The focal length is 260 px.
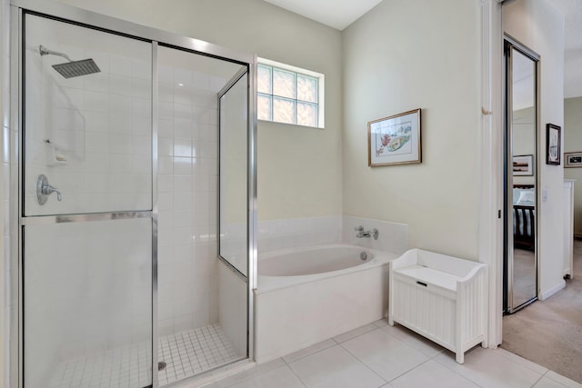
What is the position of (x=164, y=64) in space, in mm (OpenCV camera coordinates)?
(-1000, -1025, 2041)

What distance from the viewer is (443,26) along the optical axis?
2082mm

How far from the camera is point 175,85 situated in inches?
84.5

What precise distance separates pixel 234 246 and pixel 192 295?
64cm

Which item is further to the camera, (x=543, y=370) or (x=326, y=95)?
(x=326, y=95)

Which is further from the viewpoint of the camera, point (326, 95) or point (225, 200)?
point (326, 95)

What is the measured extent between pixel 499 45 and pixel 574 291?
258cm

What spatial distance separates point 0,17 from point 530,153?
368 cm

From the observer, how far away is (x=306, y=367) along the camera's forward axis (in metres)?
1.64

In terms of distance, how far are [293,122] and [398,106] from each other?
107 centimetres

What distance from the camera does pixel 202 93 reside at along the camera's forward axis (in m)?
2.24

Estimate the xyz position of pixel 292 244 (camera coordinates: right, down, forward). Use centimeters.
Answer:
(1, 54, 274)

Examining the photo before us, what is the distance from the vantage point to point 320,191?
9.66ft

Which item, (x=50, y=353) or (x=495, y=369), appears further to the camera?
(x=495, y=369)

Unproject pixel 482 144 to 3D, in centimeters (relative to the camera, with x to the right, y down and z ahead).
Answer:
(135, -35, 183)

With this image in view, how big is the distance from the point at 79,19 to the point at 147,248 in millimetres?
1173

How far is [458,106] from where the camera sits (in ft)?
6.50

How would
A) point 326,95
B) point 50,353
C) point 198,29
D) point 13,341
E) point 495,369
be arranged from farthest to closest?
point 326,95
point 198,29
point 495,369
point 50,353
point 13,341

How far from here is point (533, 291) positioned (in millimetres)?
2457

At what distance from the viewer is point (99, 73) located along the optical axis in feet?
4.97

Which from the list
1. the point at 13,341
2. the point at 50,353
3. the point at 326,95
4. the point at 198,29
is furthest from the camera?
the point at 326,95

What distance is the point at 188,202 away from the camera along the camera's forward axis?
7.27 ft

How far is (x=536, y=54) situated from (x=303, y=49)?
220 centimetres
